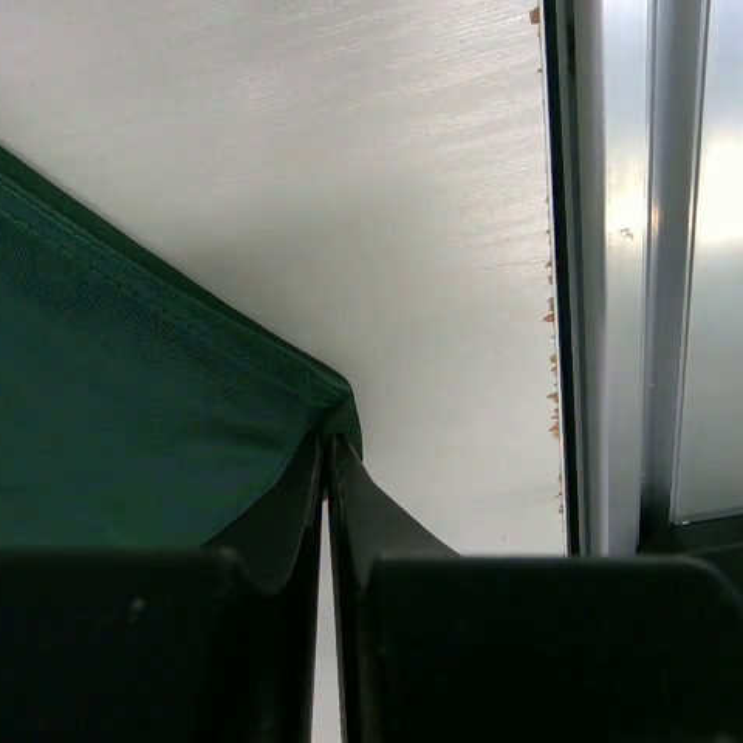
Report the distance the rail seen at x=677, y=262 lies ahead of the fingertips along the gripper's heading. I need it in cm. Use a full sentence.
Only counting the approach direction, the rail seen at x=677, y=262 is forward of the fingertip plane by 1.9 cm.
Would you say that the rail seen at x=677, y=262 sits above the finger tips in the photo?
Yes.
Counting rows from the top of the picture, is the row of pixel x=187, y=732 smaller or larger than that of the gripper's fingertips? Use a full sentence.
The row number is larger for pixel x=187, y=732.
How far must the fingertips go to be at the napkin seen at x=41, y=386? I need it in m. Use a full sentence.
The distance separating the napkin seen at x=41, y=386 from the fingertips is 0.067 m.
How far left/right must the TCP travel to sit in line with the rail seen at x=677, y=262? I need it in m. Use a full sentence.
Centering the tool tip on the rail seen at x=677, y=262 calls for a sideways translation of 0.076 m right.
